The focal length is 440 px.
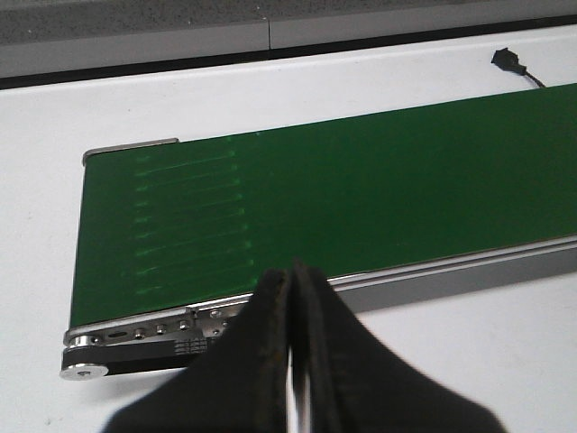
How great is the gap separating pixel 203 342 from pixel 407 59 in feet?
1.372

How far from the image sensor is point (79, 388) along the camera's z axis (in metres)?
0.328

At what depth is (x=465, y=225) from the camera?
0.325 meters

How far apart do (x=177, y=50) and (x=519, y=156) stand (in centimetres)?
38.6

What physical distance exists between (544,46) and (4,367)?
664mm

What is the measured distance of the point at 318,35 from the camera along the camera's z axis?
543mm

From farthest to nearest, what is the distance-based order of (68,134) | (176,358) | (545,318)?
(68,134) → (545,318) → (176,358)

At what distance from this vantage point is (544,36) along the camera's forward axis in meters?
0.574

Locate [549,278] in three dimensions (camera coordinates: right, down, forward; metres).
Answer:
(0.220, 0.069, 0.376)

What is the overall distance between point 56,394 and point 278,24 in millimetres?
426

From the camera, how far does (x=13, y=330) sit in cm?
35.3

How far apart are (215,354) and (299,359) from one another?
0.038 m

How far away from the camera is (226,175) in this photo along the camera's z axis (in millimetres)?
356

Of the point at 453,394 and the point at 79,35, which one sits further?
the point at 79,35

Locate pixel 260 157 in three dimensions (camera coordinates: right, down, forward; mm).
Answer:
(-24, -32, 367)

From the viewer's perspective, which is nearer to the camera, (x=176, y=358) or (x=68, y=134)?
(x=176, y=358)

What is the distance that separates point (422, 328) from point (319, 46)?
362 mm

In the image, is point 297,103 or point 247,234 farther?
point 297,103

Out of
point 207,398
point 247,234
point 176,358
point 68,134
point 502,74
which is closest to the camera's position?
point 207,398

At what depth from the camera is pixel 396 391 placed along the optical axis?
2.48 inches

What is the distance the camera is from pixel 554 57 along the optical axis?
54.9 centimetres

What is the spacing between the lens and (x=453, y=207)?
13.18 inches

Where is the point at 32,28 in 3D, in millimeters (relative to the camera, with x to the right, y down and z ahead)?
(-271, -177, 469)
